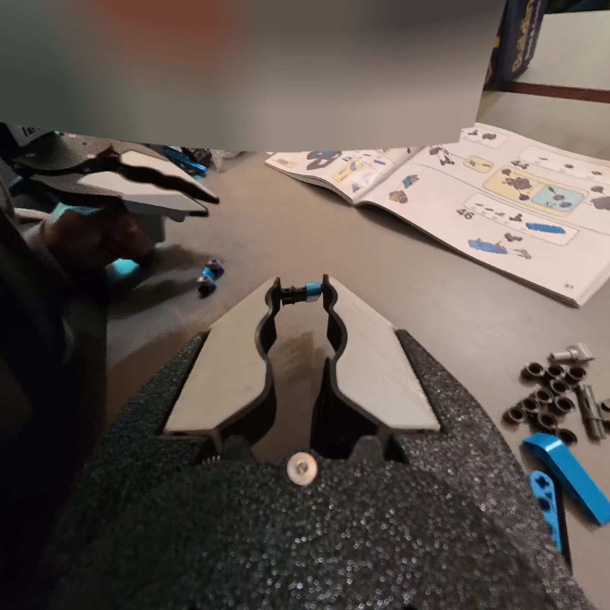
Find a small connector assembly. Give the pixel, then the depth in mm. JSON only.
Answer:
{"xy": [297, 294], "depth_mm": 148}

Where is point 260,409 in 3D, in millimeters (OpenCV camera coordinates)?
(-12, 29, 70)

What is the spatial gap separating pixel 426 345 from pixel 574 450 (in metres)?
0.076

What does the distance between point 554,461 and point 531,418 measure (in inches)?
0.87

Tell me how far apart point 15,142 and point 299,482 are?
1.098ft

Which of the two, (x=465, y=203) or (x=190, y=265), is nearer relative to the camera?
(x=465, y=203)

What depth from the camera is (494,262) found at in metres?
0.174

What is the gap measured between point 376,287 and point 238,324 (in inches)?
5.10

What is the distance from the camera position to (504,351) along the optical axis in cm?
14.6

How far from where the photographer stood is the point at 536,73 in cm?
27.9

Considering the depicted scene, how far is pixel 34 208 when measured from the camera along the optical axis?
87.1 cm

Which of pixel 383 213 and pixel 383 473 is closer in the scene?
pixel 383 473

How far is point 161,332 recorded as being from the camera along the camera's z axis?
244mm

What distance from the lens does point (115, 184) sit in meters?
0.212

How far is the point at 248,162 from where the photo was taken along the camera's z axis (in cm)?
38.8

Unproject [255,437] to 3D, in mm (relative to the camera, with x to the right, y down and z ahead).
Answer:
(-14, 38, 74)

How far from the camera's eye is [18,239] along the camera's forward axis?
20.8 centimetres

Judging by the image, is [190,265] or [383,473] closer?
[383,473]
